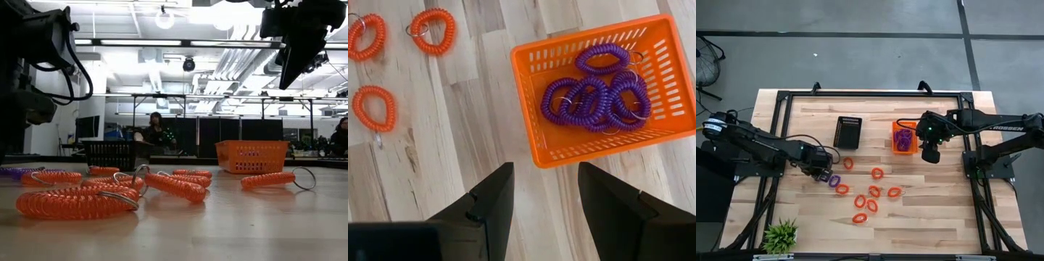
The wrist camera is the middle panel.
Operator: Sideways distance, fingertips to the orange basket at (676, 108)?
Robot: 13 cm to the right
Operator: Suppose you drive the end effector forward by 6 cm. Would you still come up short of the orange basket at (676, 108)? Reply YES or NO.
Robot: YES
